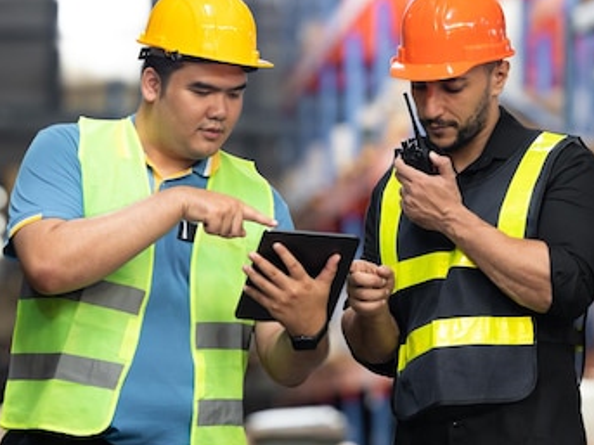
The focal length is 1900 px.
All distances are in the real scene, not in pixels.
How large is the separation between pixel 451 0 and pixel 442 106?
0.34 meters

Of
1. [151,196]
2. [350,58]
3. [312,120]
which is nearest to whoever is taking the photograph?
[151,196]

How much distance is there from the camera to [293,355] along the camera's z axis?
13.9 feet

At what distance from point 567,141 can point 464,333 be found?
0.50m

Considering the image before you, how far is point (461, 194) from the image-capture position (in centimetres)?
422

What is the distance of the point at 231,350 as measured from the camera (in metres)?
4.13

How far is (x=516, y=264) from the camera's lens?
3995 mm

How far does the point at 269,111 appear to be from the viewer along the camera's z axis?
26.9 meters

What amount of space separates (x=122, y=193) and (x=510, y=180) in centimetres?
85

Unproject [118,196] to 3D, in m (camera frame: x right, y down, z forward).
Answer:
(-0.38, -0.06, 4.11)

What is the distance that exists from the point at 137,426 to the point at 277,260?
18.3 inches

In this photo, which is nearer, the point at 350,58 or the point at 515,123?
the point at 515,123

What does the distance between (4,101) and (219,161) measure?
77.5 feet

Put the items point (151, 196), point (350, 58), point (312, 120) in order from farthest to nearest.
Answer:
point (312, 120), point (350, 58), point (151, 196)

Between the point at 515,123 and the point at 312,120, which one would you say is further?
the point at 312,120

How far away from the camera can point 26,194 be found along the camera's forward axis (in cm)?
407

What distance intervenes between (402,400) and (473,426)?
19 centimetres

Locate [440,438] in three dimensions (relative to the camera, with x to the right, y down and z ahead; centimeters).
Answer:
(31, 47, 412)

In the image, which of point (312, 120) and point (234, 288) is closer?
point (234, 288)

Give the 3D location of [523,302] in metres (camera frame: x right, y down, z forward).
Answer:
(0.48, 0.17, 4.03)

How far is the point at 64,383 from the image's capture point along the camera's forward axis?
399 centimetres

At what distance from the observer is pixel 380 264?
4.42m

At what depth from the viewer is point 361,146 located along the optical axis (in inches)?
699
